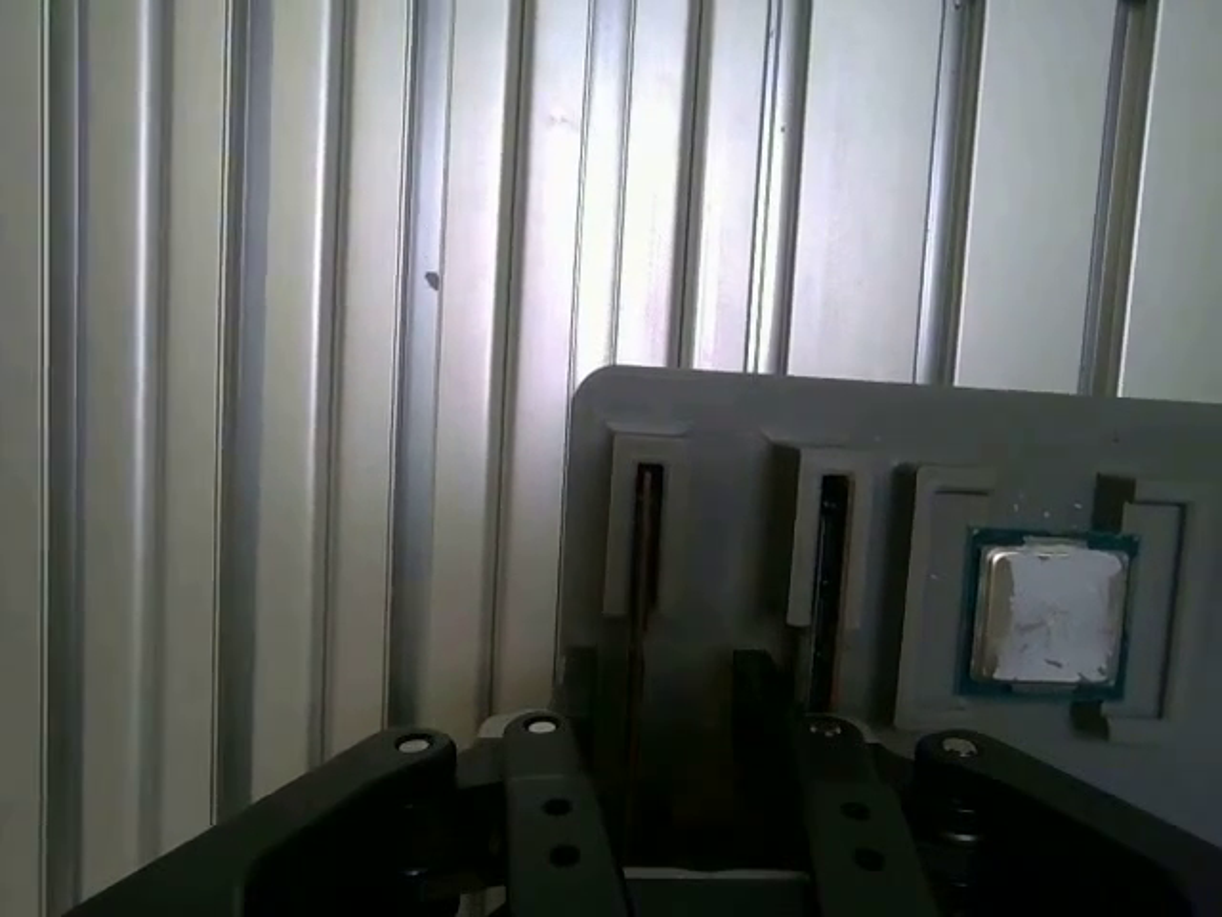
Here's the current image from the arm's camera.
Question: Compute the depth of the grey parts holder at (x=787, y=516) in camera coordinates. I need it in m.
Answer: I'd estimate 0.157 m.

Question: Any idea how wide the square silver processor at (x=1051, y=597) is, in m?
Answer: Something like 0.032 m.

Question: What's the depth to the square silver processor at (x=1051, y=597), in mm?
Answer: It's about 158 mm away.

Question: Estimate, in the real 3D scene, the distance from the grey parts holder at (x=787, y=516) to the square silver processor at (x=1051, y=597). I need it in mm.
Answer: Estimated: 59 mm.

